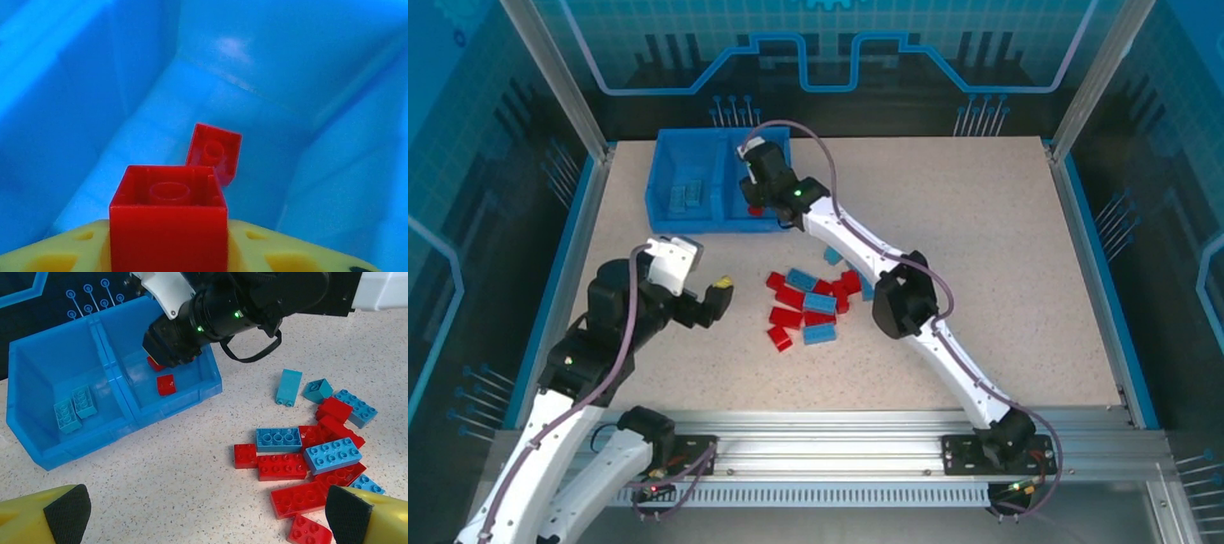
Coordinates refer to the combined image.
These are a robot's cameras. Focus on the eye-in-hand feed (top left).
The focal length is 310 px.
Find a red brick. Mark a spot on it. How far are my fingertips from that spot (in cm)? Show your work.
Where the fingertips would meet: at (168, 235), depth ≈ 9.3 cm
Red brick: at (167, 240), depth ≈ 8.0 cm
Forward = object depth - fingertip depth = 8.0 - 9.3 = -1.3 cm
Right of the fingertips ≈ -0.1 cm
Down from the fingertips ≈ -0.4 cm
Total distance = sqrt(forward^2 + right^2 + down^2) = sqrt((-1.3)^2 + (-0.1)^2 + (-0.4)^2) = 1.4 cm
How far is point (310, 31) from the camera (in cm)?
18.3
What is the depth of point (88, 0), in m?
0.142
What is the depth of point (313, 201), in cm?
16.1
